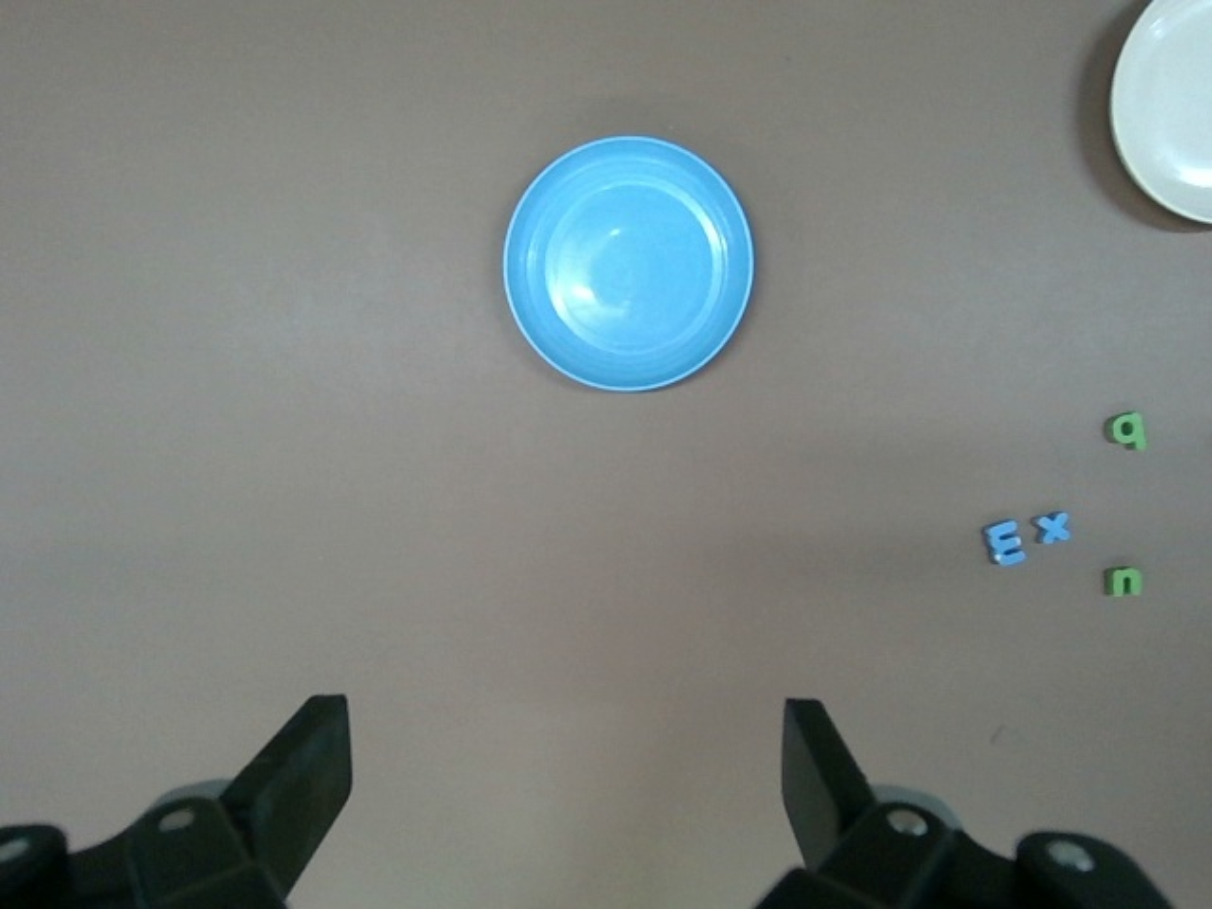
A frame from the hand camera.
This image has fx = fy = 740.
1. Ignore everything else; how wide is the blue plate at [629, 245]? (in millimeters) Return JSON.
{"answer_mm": 199}
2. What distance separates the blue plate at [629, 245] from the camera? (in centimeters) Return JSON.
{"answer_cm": 60.0}
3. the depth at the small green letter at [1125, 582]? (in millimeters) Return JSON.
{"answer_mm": 621}
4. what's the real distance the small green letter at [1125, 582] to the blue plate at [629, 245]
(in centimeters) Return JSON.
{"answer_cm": 50.9}
